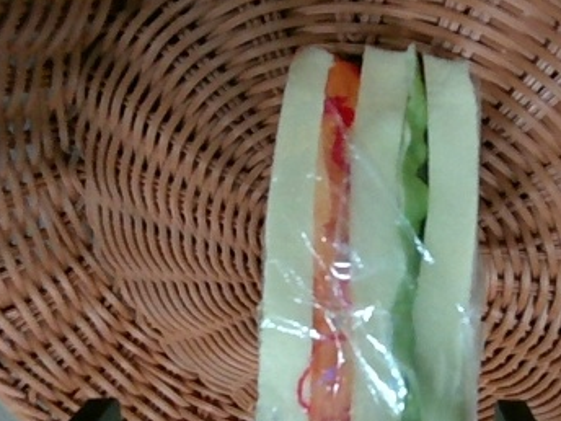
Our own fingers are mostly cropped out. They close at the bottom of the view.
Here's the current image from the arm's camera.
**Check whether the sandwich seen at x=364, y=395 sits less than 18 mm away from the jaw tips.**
No

